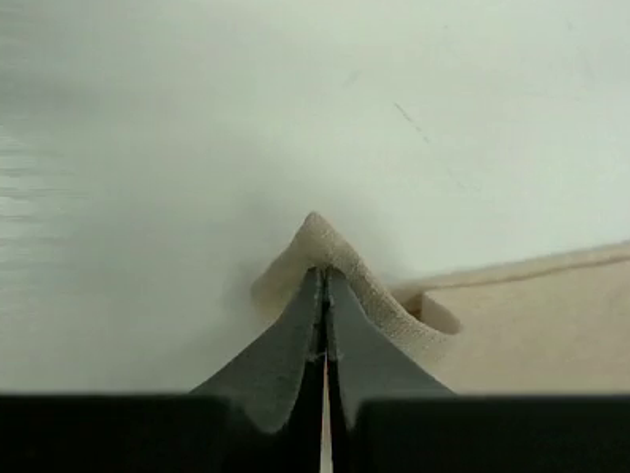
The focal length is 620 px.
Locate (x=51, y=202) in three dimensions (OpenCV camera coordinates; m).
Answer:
(-0.067, -0.009, 0.160)

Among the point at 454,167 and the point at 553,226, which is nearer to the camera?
the point at 454,167

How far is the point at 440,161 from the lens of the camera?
0.234m

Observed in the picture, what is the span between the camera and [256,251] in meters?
0.189

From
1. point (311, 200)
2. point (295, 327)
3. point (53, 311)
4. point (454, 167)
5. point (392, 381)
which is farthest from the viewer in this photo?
point (454, 167)

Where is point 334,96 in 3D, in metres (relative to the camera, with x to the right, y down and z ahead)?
(0.007, -0.049, 0.212)

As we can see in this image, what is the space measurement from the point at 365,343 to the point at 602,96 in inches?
9.95

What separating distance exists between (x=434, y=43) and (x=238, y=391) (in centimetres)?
19.3

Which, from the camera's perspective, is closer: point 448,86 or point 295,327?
point 295,327

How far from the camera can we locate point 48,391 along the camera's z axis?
15.4cm

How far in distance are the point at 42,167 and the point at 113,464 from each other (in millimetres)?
143

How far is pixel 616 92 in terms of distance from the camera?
1.005ft

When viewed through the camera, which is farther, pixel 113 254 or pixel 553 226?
pixel 553 226

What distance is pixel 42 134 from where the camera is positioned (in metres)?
0.160

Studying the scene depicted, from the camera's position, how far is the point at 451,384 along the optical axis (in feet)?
0.725

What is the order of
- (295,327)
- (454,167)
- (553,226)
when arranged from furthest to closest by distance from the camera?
(553,226), (454,167), (295,327)

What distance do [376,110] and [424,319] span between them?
0.250 ft

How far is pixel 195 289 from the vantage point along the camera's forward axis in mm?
177

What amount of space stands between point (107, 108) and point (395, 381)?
0.121 meters

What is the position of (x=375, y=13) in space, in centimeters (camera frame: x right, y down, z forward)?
(2.3, -8.3, 22.6)

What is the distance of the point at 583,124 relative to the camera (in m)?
0.287

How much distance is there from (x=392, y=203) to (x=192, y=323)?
8.3cm

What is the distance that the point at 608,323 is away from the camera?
0.900 feet
